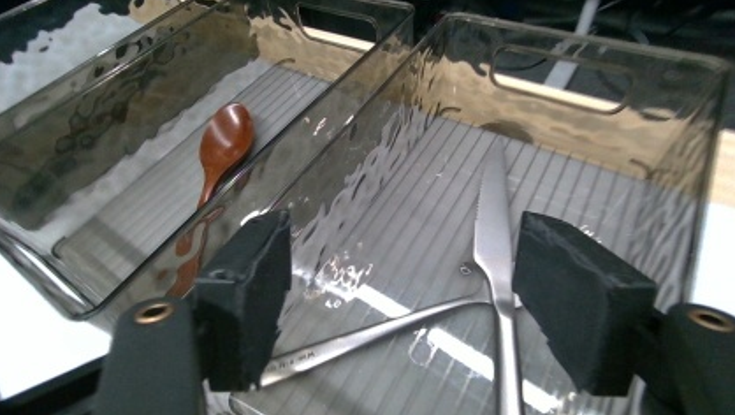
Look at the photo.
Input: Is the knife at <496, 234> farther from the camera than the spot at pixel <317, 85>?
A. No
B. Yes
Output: A.
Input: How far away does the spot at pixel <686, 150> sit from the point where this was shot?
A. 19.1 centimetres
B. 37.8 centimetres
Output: A.
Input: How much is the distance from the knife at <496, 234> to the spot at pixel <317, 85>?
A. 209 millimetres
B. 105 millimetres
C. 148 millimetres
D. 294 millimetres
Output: A.
